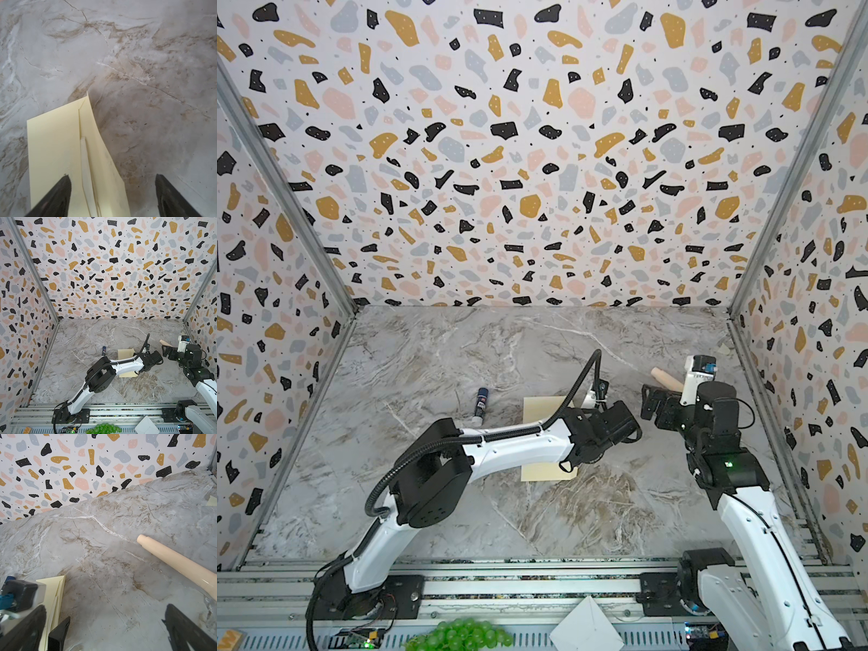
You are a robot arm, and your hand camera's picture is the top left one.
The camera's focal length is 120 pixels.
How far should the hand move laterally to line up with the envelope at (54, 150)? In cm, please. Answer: Left by 8.0 cm
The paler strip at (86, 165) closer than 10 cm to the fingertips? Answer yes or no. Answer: Yes
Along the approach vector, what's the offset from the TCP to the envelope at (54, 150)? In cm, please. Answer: 7.1 cm
